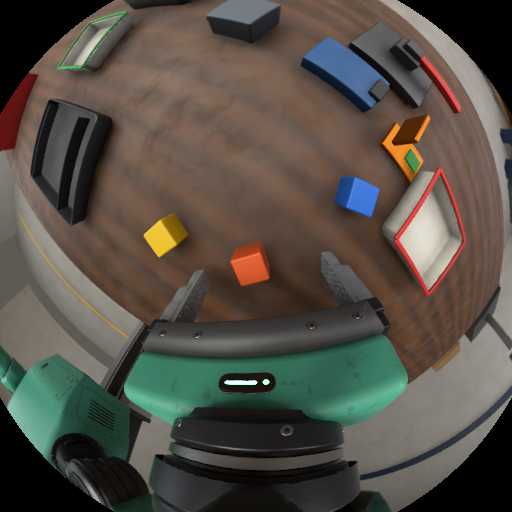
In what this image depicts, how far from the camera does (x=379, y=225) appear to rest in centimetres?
15.8

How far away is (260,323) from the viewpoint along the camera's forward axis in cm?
7.3

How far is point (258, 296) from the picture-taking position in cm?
20.2

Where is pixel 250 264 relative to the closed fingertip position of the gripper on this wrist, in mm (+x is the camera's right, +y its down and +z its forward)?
(-11, -6, -14)

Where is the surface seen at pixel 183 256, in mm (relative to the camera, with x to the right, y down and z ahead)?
(-80, 1, 184)

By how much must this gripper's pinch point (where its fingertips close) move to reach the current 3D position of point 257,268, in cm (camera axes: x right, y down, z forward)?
(-0.5, -0.3, -1.2)

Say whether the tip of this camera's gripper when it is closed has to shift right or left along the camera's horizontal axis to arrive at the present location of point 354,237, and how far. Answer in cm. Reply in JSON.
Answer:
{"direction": "right", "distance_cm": 9.8}

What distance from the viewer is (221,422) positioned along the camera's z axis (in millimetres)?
30

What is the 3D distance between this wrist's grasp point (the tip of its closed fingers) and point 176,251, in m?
0.098

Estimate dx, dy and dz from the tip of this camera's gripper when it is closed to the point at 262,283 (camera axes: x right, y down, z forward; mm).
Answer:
(1, 17, 30)

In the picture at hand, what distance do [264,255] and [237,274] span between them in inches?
1.22

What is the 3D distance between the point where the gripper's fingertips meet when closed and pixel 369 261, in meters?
0.127

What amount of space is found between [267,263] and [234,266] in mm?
34

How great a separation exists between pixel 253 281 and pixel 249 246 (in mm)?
34

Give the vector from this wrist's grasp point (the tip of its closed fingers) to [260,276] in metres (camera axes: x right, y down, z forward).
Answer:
(-0.002, 0.005, -0.009)

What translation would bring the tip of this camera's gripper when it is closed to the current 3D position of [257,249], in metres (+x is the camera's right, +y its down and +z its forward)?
(-0.005, -0.019, -0.011)

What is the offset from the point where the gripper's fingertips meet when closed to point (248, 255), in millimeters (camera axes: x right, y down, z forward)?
(-13, -14, -16)

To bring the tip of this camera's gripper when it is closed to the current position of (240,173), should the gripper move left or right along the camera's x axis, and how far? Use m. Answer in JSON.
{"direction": "left", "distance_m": 0.020}

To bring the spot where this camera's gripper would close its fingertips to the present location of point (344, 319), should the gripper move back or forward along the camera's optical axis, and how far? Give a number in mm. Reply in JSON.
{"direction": "back", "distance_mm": 100}

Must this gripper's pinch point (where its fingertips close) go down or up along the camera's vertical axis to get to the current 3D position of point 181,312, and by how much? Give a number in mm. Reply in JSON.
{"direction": "down", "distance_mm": 26}
